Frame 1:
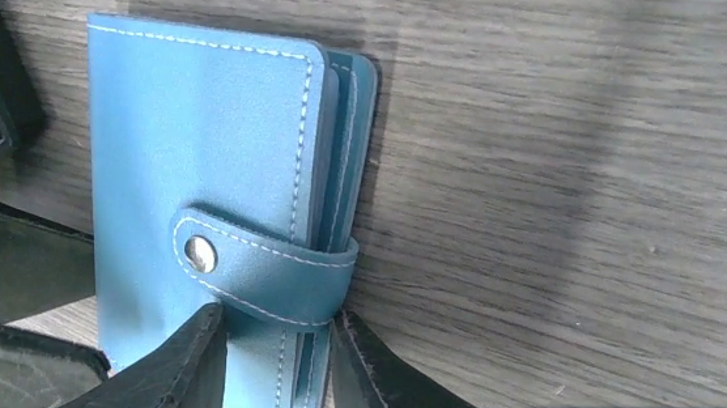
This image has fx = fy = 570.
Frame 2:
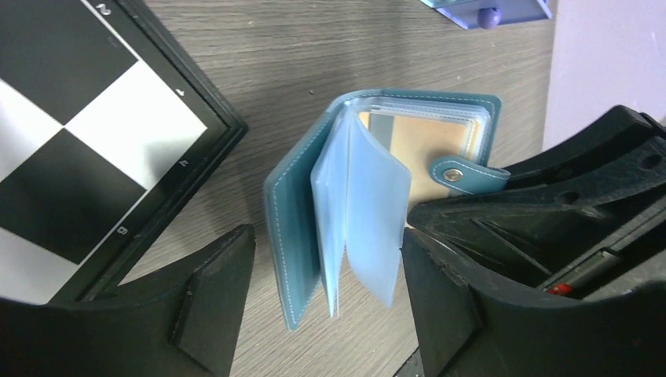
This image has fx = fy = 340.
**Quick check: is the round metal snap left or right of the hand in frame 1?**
Left.

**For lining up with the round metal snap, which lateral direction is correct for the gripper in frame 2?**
Right.

